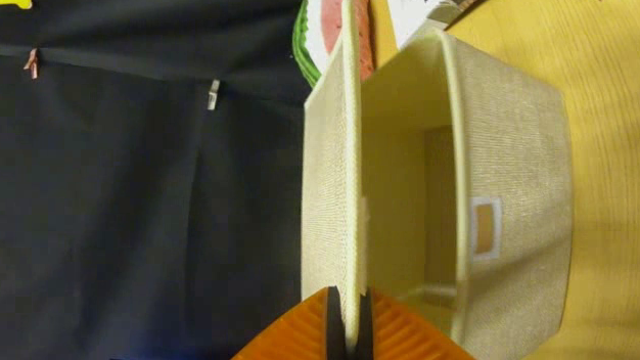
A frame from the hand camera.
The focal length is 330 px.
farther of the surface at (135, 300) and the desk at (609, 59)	surface at (135, 300)
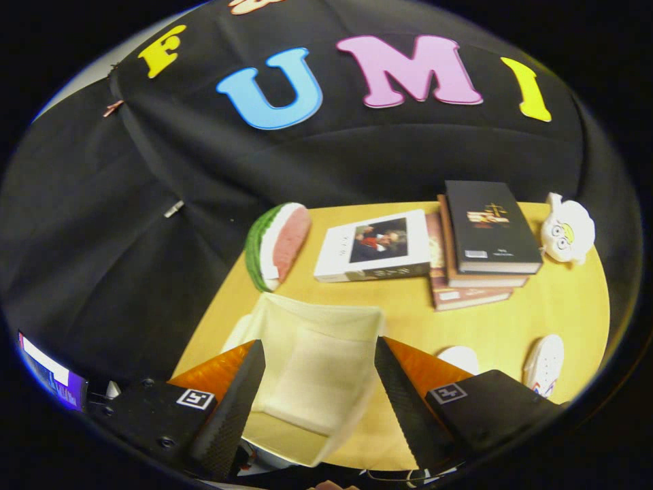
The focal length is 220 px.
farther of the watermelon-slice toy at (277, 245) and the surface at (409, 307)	watermelon-slice toy at (277, 245)
